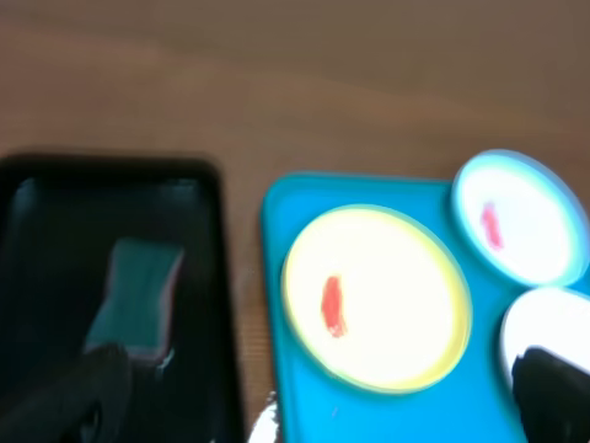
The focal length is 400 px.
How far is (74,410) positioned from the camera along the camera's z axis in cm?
7.8

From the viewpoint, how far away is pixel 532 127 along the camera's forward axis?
2.100 feet

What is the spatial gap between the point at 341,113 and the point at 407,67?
149 millimetres

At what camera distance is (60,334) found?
0.31m

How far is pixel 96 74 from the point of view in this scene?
483mm

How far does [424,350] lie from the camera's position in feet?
1.19

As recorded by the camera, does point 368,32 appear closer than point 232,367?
No

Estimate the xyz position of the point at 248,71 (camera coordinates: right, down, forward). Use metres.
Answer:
(-0.062, -0.204, 0.550)

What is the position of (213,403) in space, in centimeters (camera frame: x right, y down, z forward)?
(-6.1, 13.7, 30.5)

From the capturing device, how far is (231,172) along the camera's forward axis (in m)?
0.44

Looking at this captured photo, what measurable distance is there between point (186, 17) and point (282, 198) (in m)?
0.28

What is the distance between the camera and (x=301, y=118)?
519 mm

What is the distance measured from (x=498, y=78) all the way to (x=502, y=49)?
53 millimetres

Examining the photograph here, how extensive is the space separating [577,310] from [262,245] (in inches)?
13.73

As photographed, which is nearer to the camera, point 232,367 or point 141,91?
point 232,367

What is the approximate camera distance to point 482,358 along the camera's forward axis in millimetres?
373

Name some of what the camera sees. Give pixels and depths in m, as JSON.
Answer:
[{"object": "sponge", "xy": [135, 302], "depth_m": 0.313}, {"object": "yellow-green plate", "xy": [377, 295], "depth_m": 0.385}]
